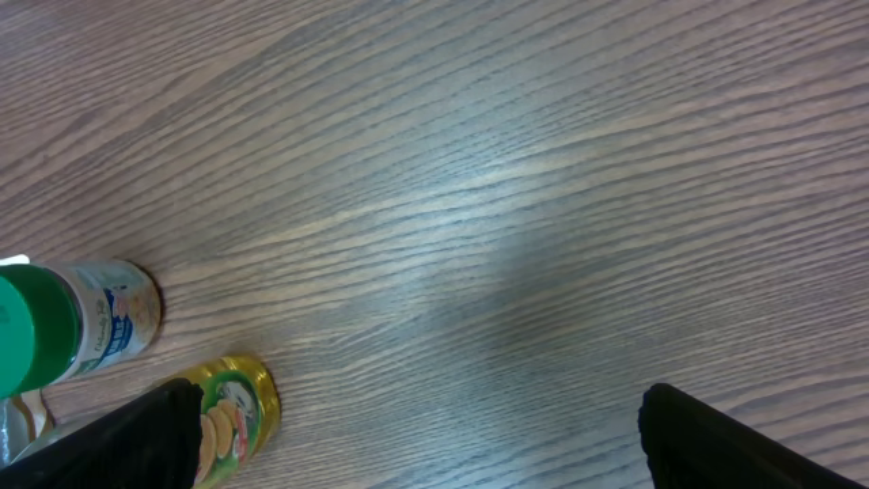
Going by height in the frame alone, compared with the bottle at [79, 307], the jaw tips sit lower.
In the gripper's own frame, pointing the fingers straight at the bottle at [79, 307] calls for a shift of 18.5 centimeters left and 5.5 centimeters down.
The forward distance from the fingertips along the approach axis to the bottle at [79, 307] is 12.1 centimeters.
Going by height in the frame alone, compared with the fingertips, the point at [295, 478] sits lower.
